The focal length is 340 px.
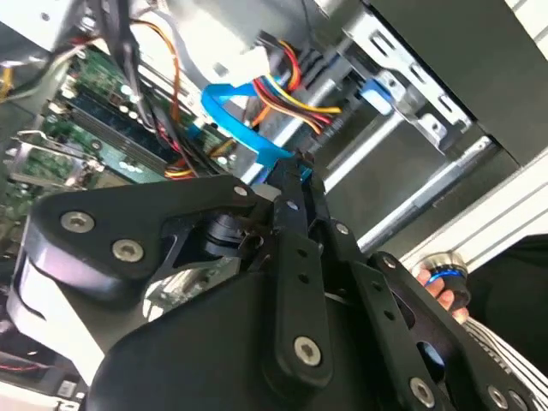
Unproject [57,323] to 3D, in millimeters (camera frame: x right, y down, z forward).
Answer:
(-43, 24, 67)

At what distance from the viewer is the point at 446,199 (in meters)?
0.190

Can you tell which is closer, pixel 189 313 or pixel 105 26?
pixel 189 313

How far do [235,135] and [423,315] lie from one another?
0.112 metres

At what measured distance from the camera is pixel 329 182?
205 millimetres

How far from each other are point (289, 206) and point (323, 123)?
79 millimetres

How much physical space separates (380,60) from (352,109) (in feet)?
0.104

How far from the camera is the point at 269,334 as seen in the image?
66mm

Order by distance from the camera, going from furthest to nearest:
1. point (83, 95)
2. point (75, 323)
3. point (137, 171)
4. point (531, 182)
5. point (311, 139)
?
point (531, 182)
point (137, 171)
point (83, 95)
point (311, 139)
point (75, 323)

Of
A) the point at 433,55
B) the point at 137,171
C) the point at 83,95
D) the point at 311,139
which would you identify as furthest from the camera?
the point at 137,171

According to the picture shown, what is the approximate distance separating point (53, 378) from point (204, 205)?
33.2 cm

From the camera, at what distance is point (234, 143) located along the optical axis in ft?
0.938

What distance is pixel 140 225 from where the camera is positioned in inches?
3.05

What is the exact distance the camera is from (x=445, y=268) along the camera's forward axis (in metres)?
0.440

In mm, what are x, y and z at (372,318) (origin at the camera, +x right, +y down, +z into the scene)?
(24, 27, 80)

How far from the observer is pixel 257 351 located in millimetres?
66

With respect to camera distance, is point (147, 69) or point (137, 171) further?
point (137, 171)

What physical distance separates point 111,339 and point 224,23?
292mm

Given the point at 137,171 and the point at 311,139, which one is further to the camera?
the point at 137,171

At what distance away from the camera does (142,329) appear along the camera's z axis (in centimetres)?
6.0

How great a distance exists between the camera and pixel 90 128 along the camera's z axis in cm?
31.1

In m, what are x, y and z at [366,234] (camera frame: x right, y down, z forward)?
(0.059, 0.019, 0.215)

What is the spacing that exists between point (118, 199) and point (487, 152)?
182 millimetres
